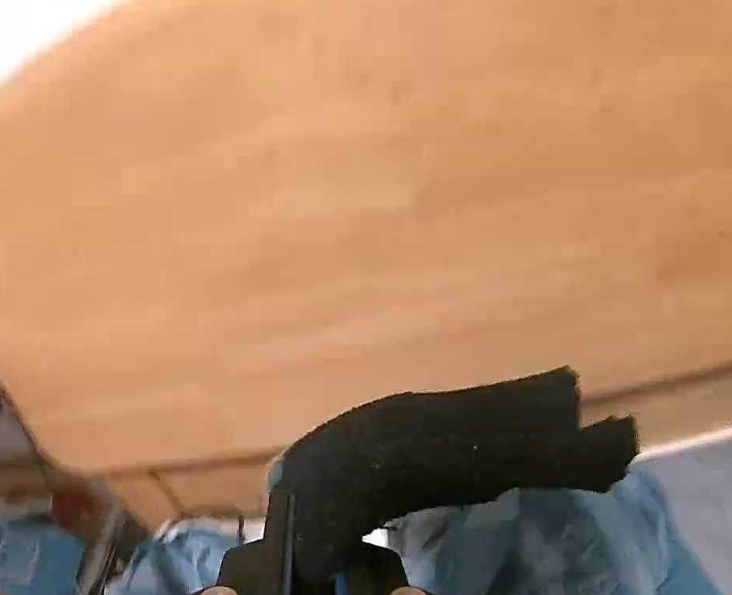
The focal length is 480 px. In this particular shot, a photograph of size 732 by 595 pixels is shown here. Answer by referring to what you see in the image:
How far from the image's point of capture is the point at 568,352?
0.35 m

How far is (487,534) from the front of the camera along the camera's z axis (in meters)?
0.35

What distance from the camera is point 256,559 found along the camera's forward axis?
79mm

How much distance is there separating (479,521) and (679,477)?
0.21 metres

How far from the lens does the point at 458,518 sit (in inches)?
14.29

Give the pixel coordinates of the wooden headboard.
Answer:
(416, 184)

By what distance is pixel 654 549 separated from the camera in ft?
1.07

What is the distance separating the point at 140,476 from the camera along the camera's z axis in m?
0.41

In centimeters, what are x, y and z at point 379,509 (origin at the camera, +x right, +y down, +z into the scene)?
(0.3, 4.0, 8.6)

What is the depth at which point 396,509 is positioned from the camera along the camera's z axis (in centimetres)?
8.7

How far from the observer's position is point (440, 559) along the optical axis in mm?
335

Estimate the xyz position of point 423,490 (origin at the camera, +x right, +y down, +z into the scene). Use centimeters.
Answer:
(1.2, 3.6, 8.6)
